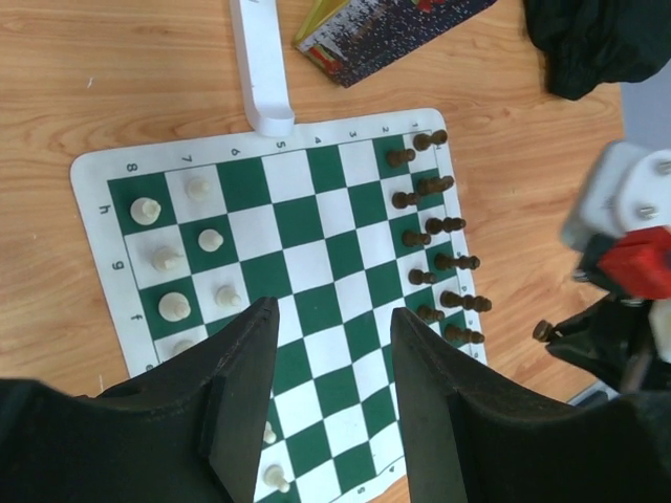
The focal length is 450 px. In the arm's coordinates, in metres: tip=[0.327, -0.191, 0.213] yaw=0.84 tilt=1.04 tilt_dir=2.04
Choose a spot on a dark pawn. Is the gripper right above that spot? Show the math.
Dark pawn: at (417, 277)
Going straight down, the gripper lands at: (185, 292)
Error right in the image ~ 0.213 m
Error up in the image ~ 0.016 m
Image right, in the arm's axes = (cos(yaw), sin(yaw)) = (cos(0.84), sin(0.84)) = (0.667, 0.745)
Image up, in the arm's axes = (-sin(yaw), cos(yaw)) = (-0.745, 0.667)
Move = error right * image right + error up * image up = 0.213 * (0.667, 0.745) + 0.016 * (-0.745, 0.667) = (0.130, 0.169) m
Target = tip + move = (0.327, -0.191) + (0.130, 0.169) = (0.457, -0.022) m
Length of the move = sqrt(0.130**2 + 0.169**2) = 0.213 m
Lined up (within 0.02 m)? 0.213 >= 0.02, so no
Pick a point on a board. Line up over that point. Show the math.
Board: at (303, 215)
Going straight down, the gripper lands at: (185, 292)
Error right in the image ~ 0.091 m
Error up in the image ~ 0.063 m
Image right, in the arm's axes = (cos(yaw), sin(yaw)) = (cos(0.84), sin(0.84)) = (0.667, 0.745)
Image up, in the arm's axes = (-sin(yaw), cos(yaw)) = (-0.745, 0.667)
Move = error right * image right + error up * image up = 0.091 * (0.667, 0.745) + 0.063 * (-0.745, 0.667) = (0.014, 0.110) m
Target = tip + move = (0.327, -0.191) + (0.014, 0.110) = (0.341, -0.081) m
Length of the move = sqrt(0.014**2 + 0.110**2) = 0.111 m
Lined up to begin with (within 0.02 m)? 0.111 >= 0.02, so no
